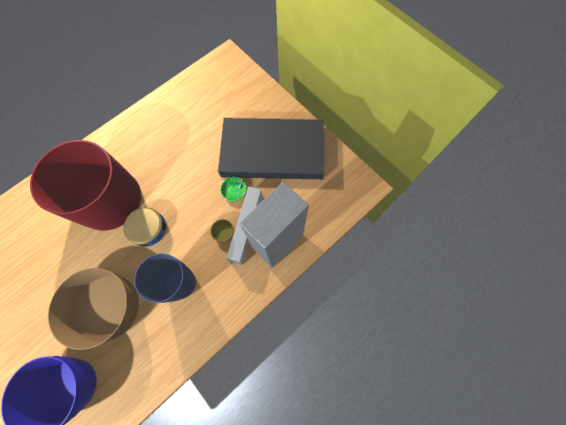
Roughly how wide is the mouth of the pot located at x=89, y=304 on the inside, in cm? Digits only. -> 14.8
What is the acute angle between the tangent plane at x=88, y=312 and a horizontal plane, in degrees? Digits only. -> 0
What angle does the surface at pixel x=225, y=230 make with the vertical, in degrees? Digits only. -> 89
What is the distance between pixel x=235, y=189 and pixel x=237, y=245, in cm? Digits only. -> 15.3
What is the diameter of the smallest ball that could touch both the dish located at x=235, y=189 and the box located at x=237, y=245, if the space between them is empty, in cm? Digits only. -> 0.9
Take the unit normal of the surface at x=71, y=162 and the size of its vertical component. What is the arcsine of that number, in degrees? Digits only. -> 1
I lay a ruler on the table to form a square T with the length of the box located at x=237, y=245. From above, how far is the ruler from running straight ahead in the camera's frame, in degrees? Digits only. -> 76
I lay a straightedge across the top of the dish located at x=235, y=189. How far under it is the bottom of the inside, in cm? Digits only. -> 1.1
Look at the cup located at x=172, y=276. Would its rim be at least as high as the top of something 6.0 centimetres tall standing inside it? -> yes
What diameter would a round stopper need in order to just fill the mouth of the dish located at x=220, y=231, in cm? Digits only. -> 4.9
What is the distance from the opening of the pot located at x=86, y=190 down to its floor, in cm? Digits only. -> 13.4
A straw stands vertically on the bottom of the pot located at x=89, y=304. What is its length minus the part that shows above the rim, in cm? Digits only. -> 6.6
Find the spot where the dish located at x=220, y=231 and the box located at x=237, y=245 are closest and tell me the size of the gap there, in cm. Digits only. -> 0.8
